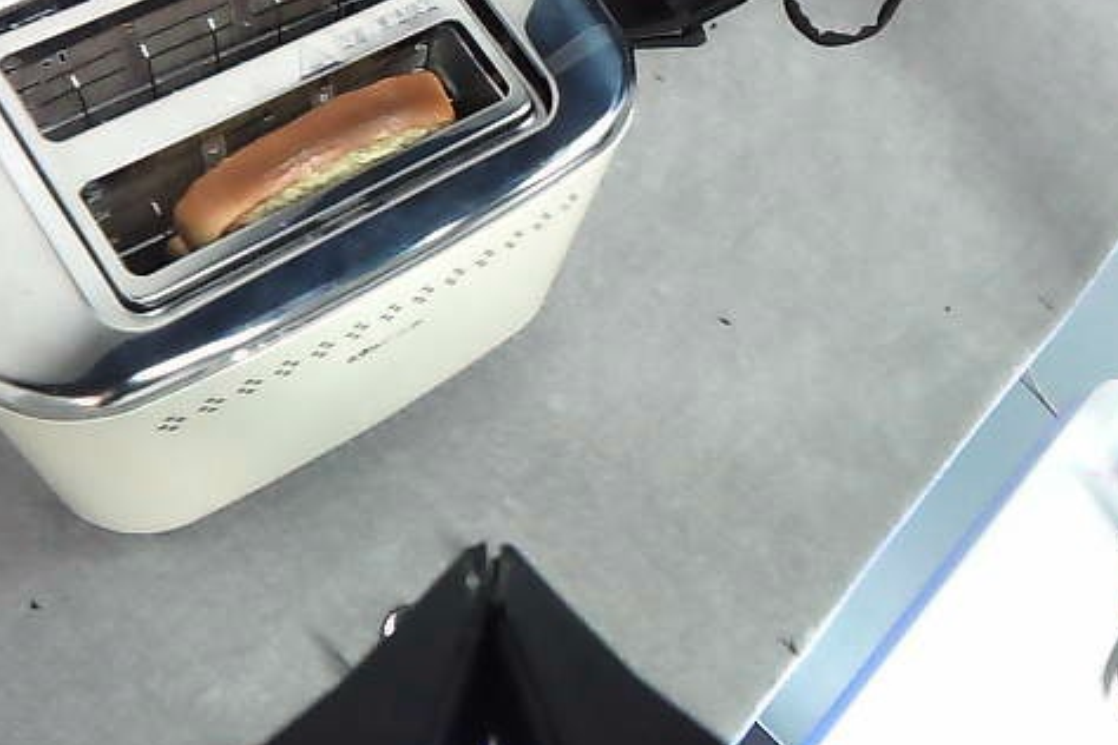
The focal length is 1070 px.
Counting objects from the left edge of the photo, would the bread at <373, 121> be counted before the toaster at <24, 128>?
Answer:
no
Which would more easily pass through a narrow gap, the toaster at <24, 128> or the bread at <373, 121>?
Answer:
the bread
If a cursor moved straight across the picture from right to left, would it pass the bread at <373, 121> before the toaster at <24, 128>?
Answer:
yes
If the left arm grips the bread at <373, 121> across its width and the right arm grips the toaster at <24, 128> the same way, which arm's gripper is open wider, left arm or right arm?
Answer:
right arm
